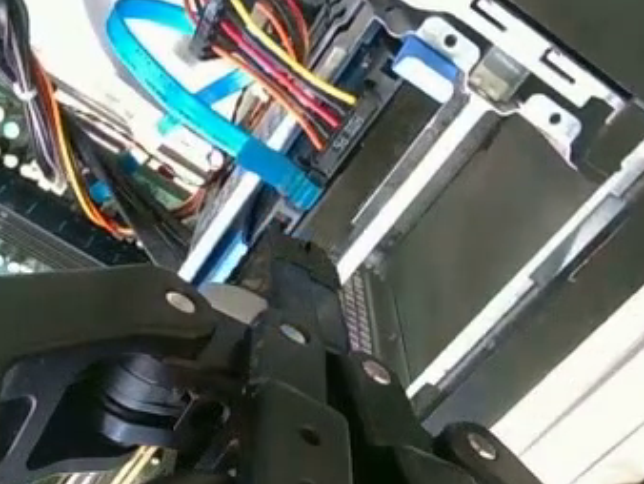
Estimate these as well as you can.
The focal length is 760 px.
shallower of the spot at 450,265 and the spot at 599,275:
the spot at 599,275
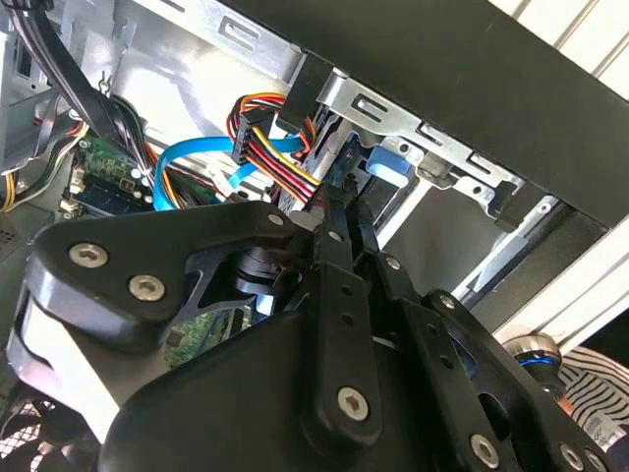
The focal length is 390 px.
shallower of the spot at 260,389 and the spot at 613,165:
the spot at 260,389
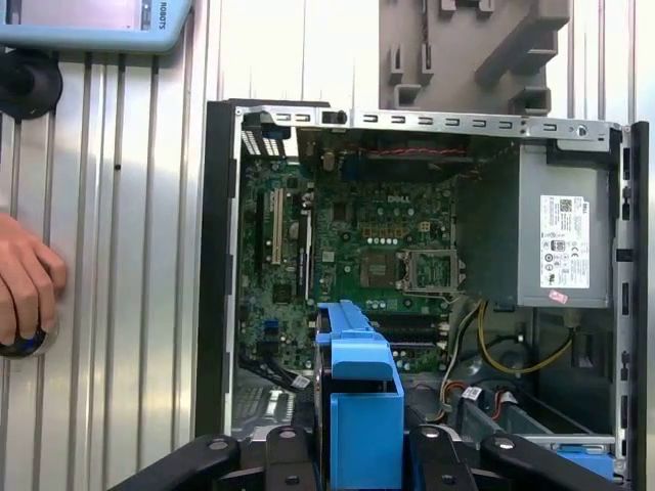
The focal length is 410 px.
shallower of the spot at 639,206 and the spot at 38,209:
the spot at 639,206
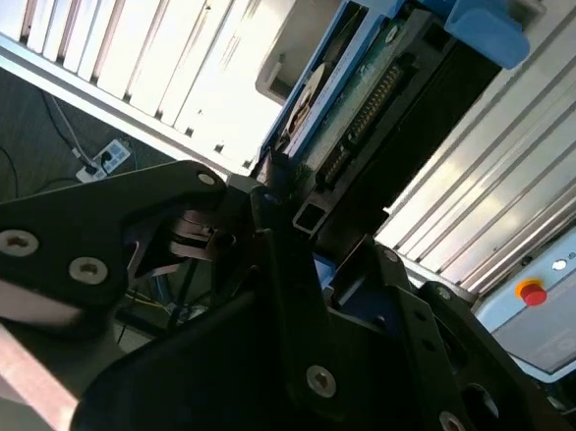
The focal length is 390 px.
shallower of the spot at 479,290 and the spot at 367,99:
the spot at 367,99
